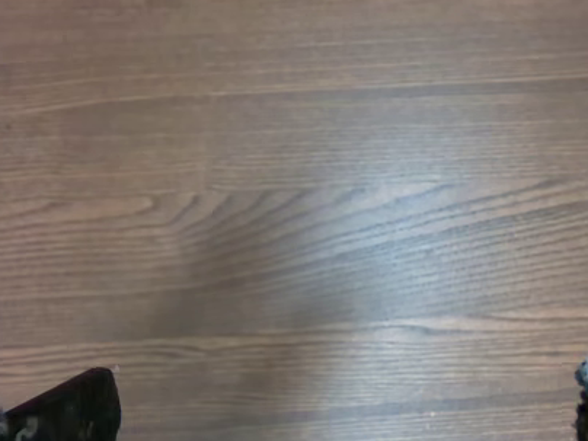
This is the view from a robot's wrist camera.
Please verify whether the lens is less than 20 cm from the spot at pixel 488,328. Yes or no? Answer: no
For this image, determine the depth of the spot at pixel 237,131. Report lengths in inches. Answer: approx. 17.1 in
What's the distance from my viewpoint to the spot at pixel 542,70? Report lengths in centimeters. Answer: approx. 42.4 cm
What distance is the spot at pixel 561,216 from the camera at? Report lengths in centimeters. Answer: approx. 40.9 cm
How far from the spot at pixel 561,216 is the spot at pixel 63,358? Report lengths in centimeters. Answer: approx. 45.6 cm
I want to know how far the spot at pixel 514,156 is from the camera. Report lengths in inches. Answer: approx. 16.4 in
